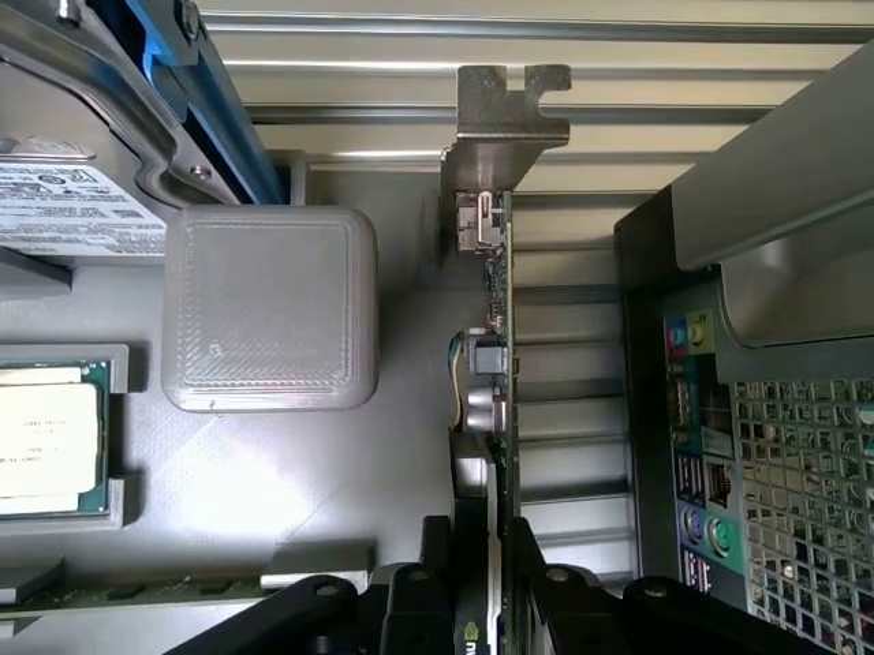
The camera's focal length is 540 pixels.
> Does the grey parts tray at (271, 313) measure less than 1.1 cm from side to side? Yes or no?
no
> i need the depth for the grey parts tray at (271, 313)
Close to 70 mm.
